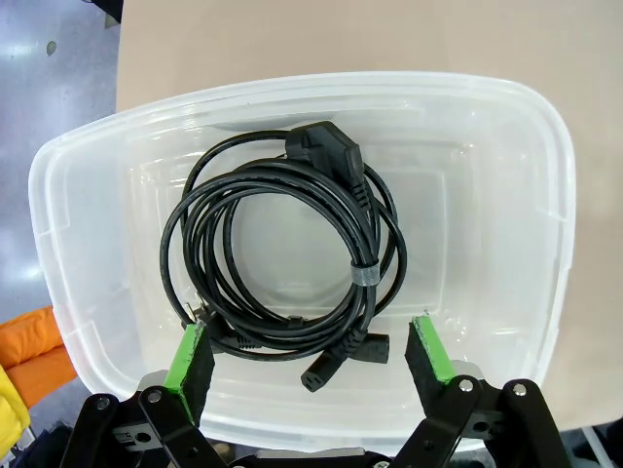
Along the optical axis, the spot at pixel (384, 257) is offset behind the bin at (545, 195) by 10.2 cm.
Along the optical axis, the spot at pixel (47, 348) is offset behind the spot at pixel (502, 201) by 74.1 cm.
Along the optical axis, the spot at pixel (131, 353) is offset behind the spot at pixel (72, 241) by 4.9 cm.
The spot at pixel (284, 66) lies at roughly 25.3 cm from the camera.
